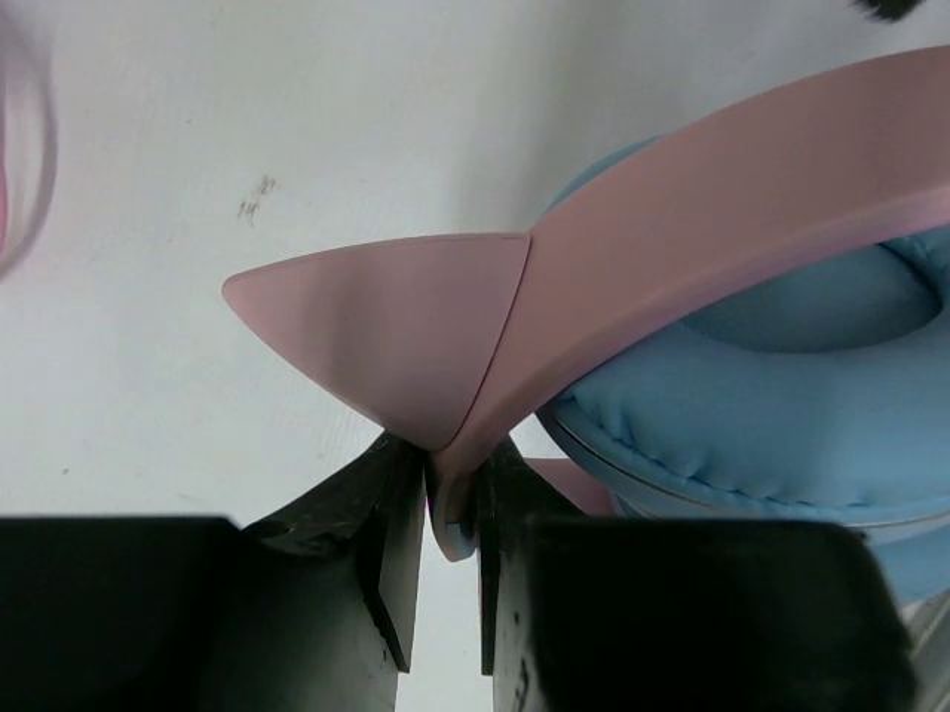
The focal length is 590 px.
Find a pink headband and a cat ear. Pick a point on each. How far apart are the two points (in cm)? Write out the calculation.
Pink headband: at (447, 337), depth ≈ 10.3 cm
Cat ear: at (394, 325), depth ≈ 10.4 cm
Offset in the image plane ≈ 1.0 cm
Depth offset = 10.4 − 10.3 = 0.1 cm
Straight-line distance = √(offset in the image plane² + depth offset²) = √(1.0² + 0.1²) = 1.0 cm
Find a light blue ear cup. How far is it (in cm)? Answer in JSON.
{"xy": [793, 401], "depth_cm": 8.6}
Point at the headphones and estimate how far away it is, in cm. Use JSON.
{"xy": [717, 319], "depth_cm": 10.1}
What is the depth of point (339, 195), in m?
0.278
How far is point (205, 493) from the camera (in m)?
0.330
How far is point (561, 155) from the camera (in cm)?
26.2
